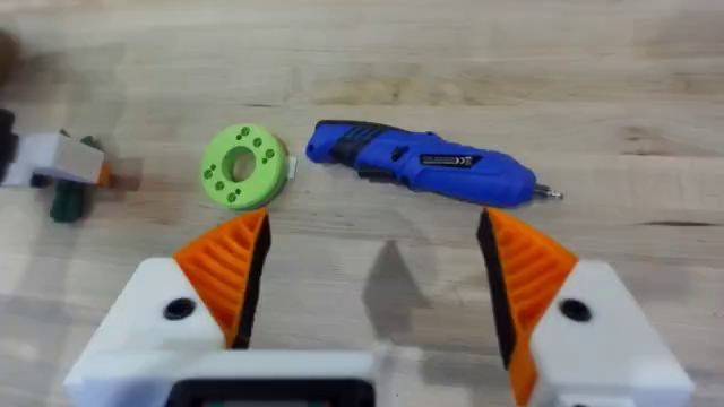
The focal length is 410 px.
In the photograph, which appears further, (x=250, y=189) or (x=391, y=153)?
(x=250, y=189)

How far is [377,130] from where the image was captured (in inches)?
14.02

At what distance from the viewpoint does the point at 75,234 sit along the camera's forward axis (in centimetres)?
46.3

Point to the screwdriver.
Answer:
(421, 167)

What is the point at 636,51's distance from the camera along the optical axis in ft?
1.238

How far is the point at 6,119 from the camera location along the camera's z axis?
1.207 feet

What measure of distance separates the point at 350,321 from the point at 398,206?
116 millimetres

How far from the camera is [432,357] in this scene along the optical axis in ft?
1.177

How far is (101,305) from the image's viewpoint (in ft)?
1.431

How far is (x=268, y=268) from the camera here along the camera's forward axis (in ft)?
1.333

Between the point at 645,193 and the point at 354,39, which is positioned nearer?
the point at 645,193

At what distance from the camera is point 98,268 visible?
17.59 inches

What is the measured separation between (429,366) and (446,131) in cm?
21.5

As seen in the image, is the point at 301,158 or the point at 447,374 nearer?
the point at 447,374

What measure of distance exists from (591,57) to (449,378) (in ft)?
1.046

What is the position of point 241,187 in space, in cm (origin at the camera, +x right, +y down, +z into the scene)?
(-12.4, -1.0, 40.8)

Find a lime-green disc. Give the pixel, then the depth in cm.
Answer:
(241, 167), 43.1 cm

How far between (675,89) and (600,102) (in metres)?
0.062

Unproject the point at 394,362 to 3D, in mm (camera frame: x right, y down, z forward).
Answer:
(24, 146, 365)
